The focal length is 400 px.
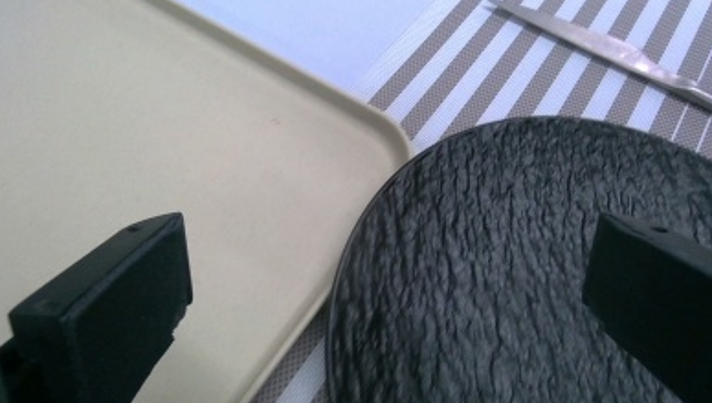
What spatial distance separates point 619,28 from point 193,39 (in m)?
0.27

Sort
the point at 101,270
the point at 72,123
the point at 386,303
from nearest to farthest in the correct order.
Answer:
the point at 101,270 → the point at 386,303 → the point at 72,123

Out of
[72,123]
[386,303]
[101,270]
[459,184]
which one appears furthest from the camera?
[72,123]

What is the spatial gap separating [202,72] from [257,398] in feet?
0.59

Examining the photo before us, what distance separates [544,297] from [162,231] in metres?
0.15

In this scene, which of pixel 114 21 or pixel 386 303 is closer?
pixel 386 303

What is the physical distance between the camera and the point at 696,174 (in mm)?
182

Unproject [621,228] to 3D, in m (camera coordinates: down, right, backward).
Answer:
(0.005, 0.055, -0.083)

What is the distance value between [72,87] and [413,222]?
8.43 inches

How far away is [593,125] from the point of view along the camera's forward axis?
192 mm

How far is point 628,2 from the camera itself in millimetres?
268

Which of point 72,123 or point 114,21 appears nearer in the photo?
point 72,123

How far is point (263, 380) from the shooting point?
0.15m

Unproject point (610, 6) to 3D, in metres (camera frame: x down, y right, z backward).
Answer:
(-0.130, 0.169, -0.266)

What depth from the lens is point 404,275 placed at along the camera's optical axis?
0.539 feet

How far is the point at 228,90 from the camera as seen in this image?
22.9 centimetres

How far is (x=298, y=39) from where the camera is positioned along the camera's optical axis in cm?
25.1

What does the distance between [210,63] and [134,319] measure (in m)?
0.20

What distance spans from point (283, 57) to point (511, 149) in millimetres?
135

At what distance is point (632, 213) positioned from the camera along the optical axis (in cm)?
18.0

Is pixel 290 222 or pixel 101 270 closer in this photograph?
pixel 101 270

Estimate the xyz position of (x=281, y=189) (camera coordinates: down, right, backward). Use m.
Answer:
(-0.006, -0.038, -0.201)

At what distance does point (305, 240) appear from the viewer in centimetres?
18.9
